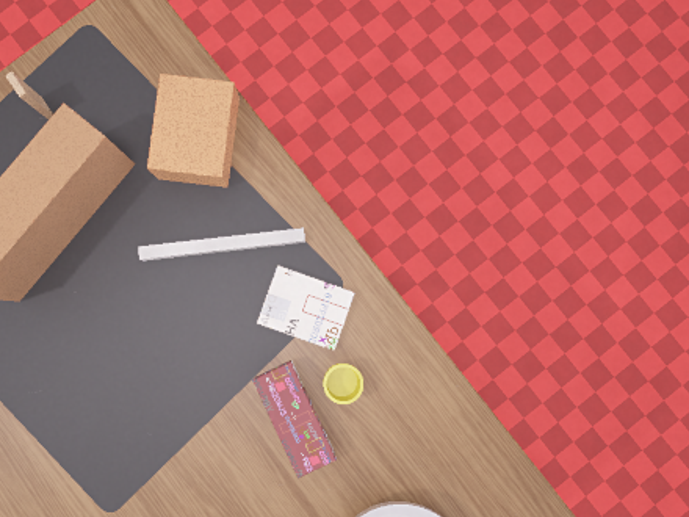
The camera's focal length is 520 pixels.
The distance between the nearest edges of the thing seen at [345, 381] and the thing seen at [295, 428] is 1.7cm.
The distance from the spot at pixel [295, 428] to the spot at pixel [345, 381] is 6.7cm.
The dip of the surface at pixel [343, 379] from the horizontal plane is 1 degree.
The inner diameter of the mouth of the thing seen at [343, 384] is 3.1cm.
